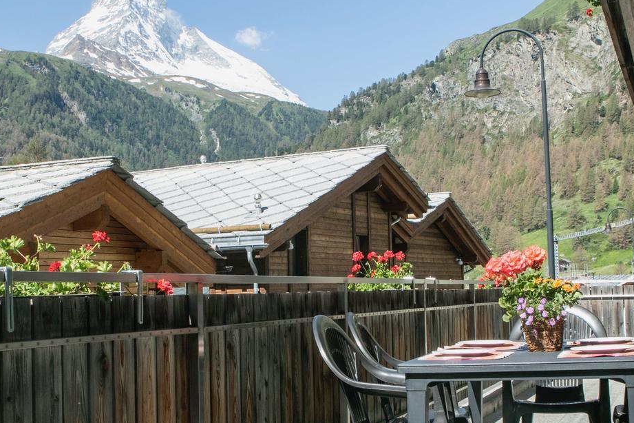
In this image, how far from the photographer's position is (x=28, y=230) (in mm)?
11368

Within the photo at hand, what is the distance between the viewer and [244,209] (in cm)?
1737

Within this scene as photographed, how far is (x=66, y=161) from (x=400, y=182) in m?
8.63

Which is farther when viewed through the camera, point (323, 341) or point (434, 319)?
point (434, 319)

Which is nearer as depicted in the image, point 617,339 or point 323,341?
point 323,341

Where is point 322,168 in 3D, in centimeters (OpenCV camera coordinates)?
(12, -94, 1954)

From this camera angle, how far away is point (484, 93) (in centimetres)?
1468

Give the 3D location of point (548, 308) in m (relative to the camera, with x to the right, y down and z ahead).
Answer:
(1.35, 0.57, 5.23)

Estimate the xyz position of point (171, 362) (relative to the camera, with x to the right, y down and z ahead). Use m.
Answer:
(-0.74, 0.77, 4.52)

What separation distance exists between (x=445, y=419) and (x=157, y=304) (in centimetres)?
182

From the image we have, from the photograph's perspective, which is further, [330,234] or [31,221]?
[330,234]

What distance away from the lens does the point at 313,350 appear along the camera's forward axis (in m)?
6.32

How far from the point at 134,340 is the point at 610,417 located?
3.50 m

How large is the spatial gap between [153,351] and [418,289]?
464 cm

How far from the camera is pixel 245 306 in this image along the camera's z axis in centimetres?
533

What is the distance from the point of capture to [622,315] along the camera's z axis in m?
18.3

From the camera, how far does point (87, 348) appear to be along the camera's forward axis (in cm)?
383

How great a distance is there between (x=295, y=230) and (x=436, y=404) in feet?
35.4

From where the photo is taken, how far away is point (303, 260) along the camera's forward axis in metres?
18.3

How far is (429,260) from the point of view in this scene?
2498cm

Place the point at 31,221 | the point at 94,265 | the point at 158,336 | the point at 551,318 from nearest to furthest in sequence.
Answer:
the point at 158,336 < the point at 551,318 < the point at 94,265 < the point at 31,221

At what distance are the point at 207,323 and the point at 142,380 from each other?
27.9 inches

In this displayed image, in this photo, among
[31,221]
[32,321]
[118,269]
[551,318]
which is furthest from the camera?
[118,269]
